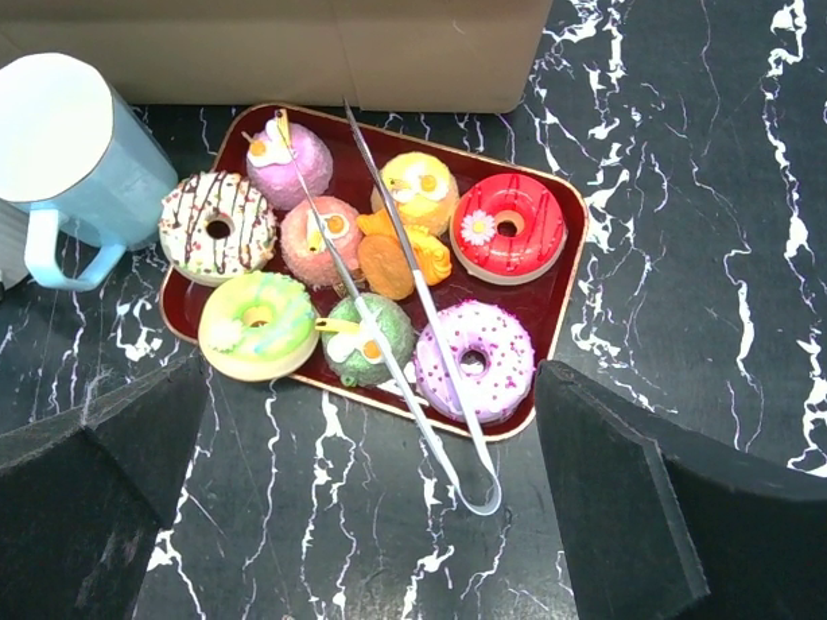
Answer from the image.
After rotating the image a quarter turn to the left, would the green donut at (257, 336) sit below or above the red donut at (507, 223)? Below
If the left half of the photo were blacked out, could you still see the green donut at (257, 336)? No
